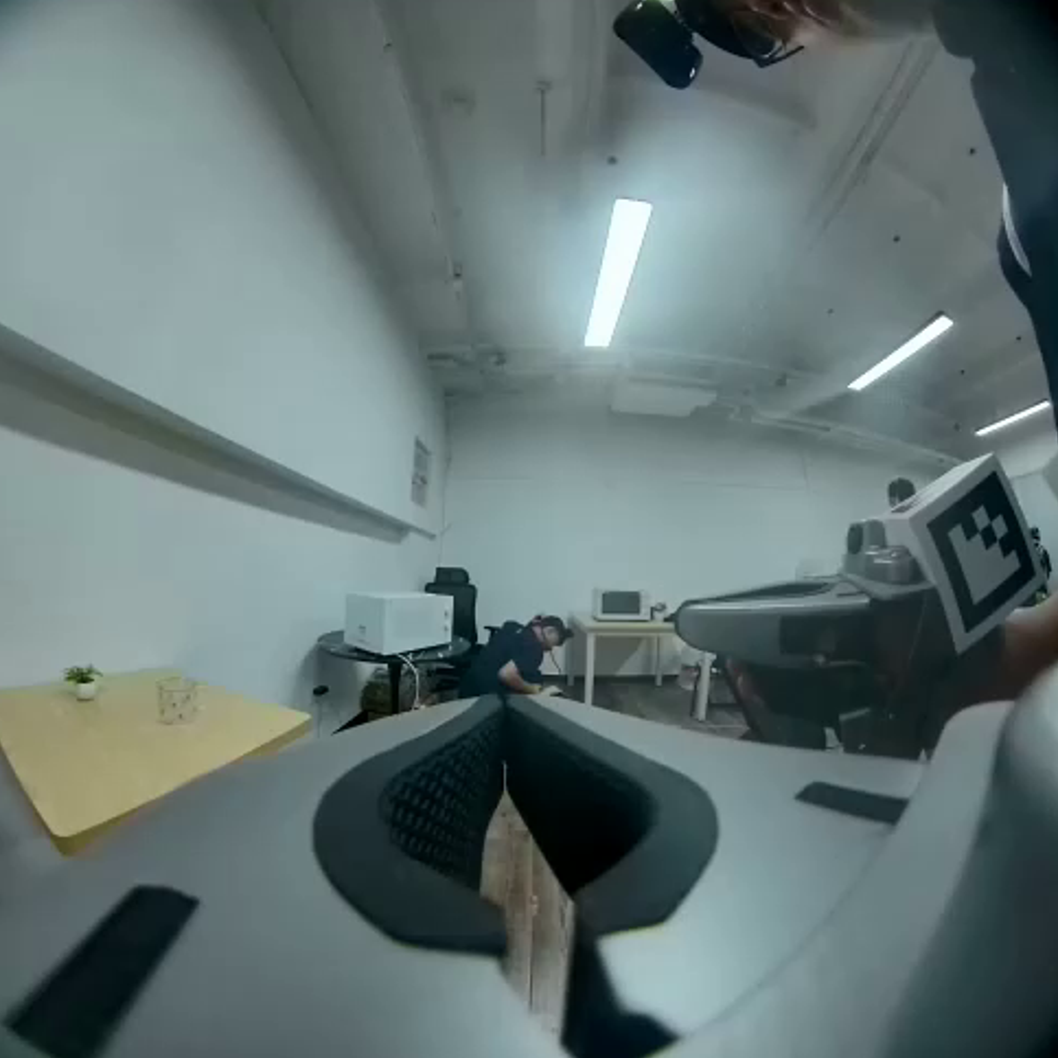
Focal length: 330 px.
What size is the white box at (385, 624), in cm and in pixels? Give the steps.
True span ≈ 50.6 cm
Edges: (345, 624), (450, 624)
Span in pixels = 450 - 345 = 105 px
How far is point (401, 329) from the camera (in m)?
2.16
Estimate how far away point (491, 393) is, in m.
3.55
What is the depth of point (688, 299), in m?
1.95
